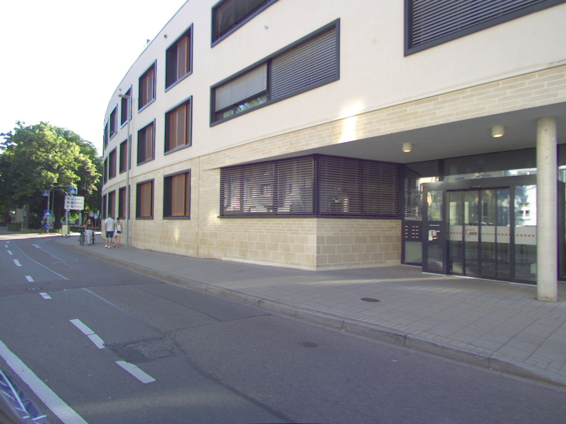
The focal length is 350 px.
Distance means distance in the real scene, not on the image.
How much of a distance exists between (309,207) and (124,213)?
55.5 ft

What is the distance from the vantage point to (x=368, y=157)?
29.3ft

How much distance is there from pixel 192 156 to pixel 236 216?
12.2ft

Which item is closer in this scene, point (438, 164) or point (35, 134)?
point (438, 164)

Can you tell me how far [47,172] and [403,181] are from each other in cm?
6183

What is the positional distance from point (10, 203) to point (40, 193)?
23.0 feet

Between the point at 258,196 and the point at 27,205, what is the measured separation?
179 ft

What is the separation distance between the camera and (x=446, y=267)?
363 inches

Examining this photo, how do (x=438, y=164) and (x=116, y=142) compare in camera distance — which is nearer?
(x=438, y=164)

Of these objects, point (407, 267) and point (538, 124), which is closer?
point (538, 124)

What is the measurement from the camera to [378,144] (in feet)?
25.8

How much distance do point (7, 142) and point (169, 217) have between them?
155 feet

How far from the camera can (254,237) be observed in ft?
38.4

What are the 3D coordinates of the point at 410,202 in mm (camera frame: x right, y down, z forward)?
(4691, -345, 12880)

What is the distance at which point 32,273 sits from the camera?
13570mm

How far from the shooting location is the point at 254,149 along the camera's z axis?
11159 mm

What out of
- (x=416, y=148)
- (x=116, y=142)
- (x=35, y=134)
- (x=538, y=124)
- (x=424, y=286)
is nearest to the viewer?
(x=538, y=124)

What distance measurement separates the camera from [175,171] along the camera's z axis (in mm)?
15603

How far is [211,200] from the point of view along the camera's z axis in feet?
43.8

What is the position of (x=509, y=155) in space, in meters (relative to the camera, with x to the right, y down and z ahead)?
(5.57, -1.35, 8.56)

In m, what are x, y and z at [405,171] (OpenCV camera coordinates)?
(3.88, -1.25, 11.03)

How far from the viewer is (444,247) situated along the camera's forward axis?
927cm

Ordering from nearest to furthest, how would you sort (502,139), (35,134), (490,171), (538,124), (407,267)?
(538,124), (502,139), (490,171), (407,267), (35,134)
